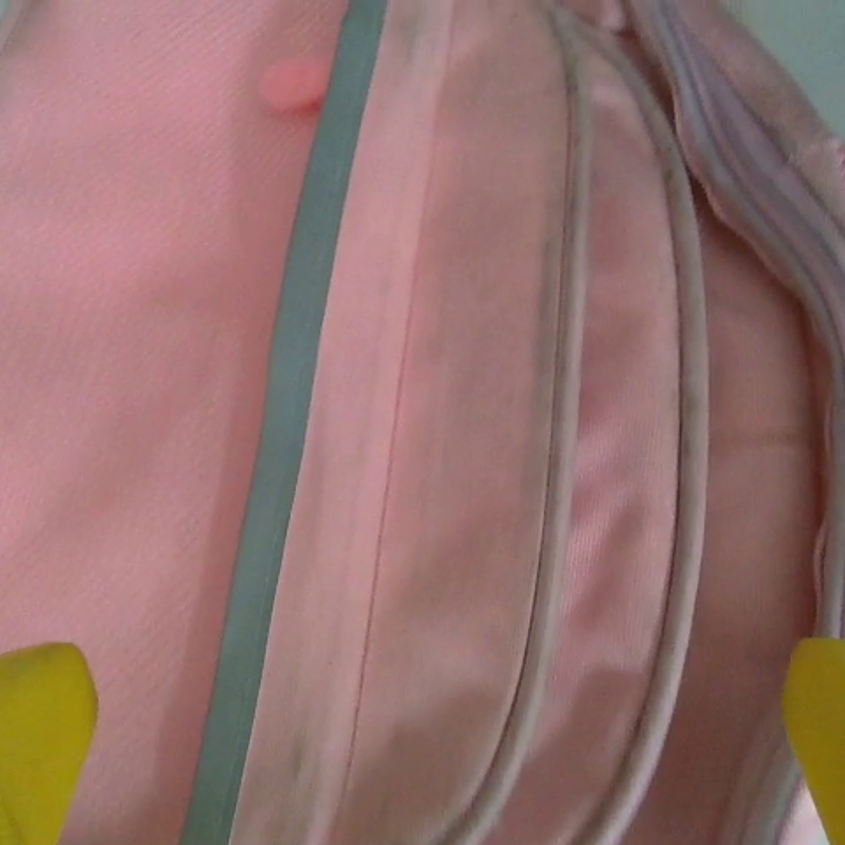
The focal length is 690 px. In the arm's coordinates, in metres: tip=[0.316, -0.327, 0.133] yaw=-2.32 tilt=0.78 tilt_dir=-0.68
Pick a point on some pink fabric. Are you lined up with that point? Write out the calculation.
Pink fabric: pixel (442, 442)
Spot straight below the gripper: (449, 667)
Offset right in the picture ≈ -0.001 m
Offset up in the picture ≈ 0.040 m
Picture right, in the arm's axes = (cos(yaw), sin(yaw)) = (cos(-2.32), sin(-2.32)) = (-0.681, -0.732)
Picture up, in the arm's axes = (-sin(yaw), cos(yaw)) = (0.732, -0.681)
Move = offset right * picture right + offset up * picture up = -0.001 * (-0.681, -0.732) + 0.040 * (0.732, -0.681) = (0.030, -0.027) m
Target = tip + move = (0.316, -0.327) + (0.030, -0.027) = (0.346, -0.354) m
Distance to move = sqrt(0.030^2 + (-0.027)^2) = 0.040 m
Lined up (within 0.02 m)? 0.040 >= 0.02, so no
